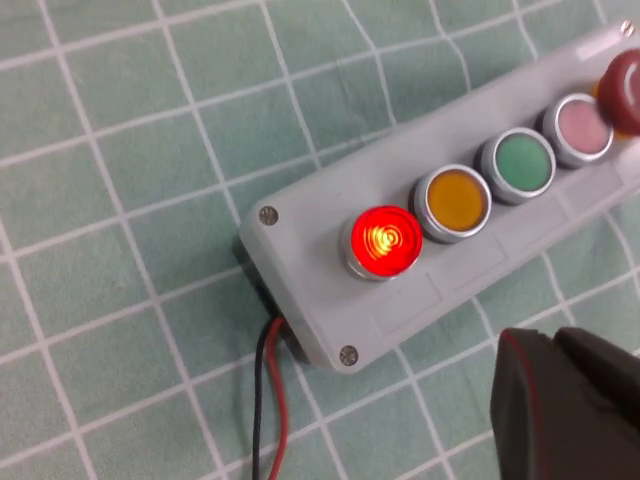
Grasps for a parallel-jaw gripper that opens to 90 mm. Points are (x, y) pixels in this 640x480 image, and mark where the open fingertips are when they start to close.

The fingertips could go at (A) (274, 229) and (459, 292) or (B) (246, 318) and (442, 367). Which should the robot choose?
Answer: A

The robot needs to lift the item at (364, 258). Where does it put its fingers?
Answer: [[344, 187], [402, 305]]

